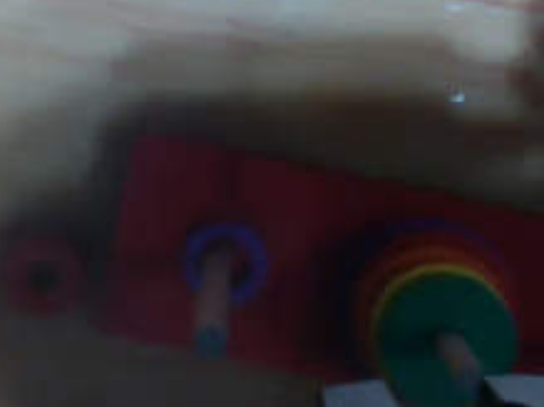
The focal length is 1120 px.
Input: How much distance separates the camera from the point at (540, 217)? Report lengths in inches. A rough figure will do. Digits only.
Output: 13
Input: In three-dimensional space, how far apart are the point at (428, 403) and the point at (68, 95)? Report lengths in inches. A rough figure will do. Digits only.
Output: 5
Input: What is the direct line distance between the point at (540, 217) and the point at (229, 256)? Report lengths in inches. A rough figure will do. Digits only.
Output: 4
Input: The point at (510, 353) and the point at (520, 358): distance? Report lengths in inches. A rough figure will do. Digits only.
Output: 2
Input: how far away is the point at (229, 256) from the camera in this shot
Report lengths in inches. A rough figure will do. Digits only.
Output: 12
